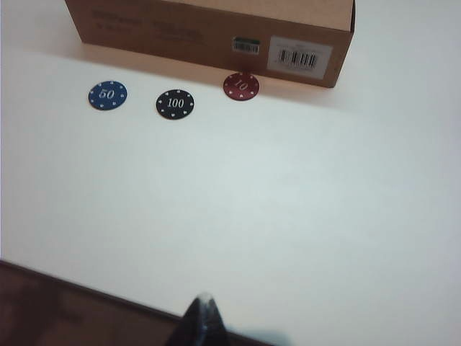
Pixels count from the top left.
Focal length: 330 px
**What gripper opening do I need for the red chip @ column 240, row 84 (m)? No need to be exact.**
Somewhere near 0.04 m.

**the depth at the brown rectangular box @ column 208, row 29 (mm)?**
That's 326 mm.

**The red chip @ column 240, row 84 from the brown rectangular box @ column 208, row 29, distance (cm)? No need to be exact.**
Estimated: 6 cm.

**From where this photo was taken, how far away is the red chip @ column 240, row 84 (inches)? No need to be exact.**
Approximately 14 in.

